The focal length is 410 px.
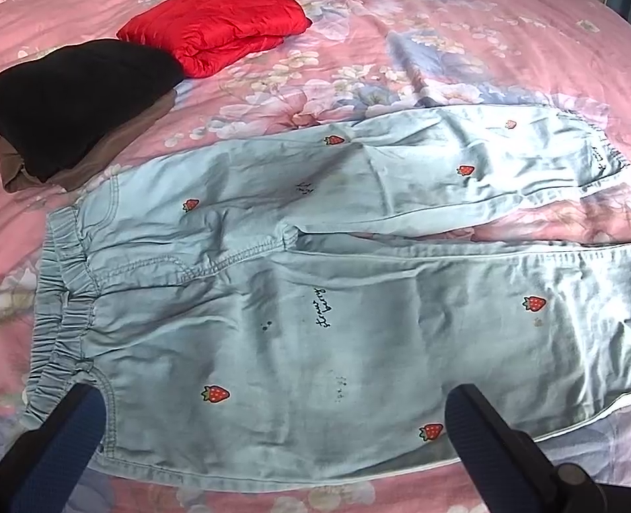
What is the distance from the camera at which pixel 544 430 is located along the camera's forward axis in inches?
9.35

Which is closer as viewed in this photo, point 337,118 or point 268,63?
point 337,118

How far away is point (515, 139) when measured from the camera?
0.435 metres

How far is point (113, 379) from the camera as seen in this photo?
0.273m

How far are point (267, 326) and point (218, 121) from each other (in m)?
0.282

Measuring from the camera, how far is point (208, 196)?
1.233 feet

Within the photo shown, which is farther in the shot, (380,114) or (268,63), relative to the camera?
(268,63)

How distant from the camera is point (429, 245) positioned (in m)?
0.341

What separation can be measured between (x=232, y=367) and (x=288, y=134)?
25.9 centimetres

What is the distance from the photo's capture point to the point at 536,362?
276 millimetres

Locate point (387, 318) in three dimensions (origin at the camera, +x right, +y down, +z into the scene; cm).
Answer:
(5.5, 4.7, 30.4)

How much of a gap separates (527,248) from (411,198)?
0.118 meters

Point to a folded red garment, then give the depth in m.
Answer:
[217,22], 0.489 m

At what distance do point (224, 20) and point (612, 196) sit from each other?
21.96 inches

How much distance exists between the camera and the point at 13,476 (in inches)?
2.19

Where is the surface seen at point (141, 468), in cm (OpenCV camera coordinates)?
(-11.7, 14.5, 23.1)

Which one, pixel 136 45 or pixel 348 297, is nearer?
pixel 348 297

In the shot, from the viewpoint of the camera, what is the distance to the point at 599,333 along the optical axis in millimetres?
287
